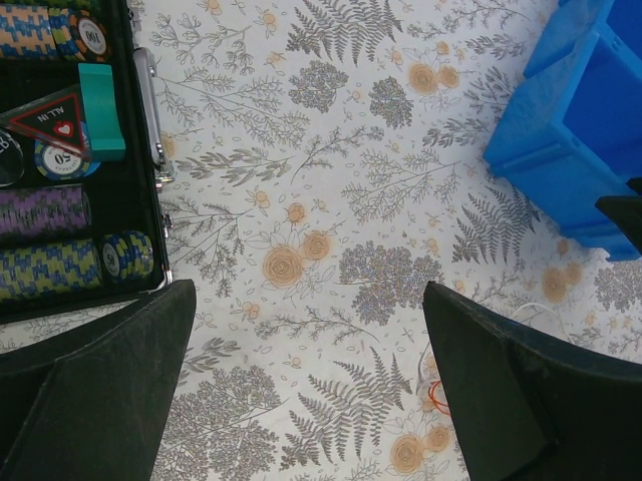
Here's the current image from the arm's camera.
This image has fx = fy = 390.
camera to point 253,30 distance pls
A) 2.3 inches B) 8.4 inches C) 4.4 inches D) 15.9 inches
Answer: D) 15.9 inches
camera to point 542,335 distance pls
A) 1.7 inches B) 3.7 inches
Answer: B) 3.7 inches
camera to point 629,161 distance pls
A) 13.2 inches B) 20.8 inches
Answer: B) 20.8 inches
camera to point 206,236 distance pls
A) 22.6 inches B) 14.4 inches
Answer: B) 14.4 inches
